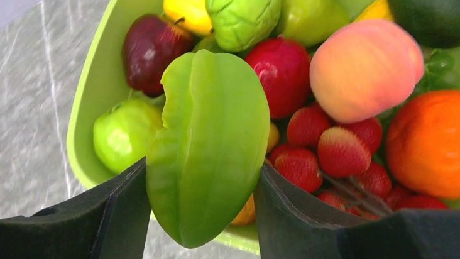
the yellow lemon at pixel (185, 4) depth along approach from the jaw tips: 211 millimetres
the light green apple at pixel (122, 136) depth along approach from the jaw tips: 74 millimetres
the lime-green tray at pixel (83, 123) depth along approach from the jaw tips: 93 millimetres
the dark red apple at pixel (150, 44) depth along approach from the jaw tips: 161 millimetres
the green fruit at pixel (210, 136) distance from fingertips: 38 millimetres
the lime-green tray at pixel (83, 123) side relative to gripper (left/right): left
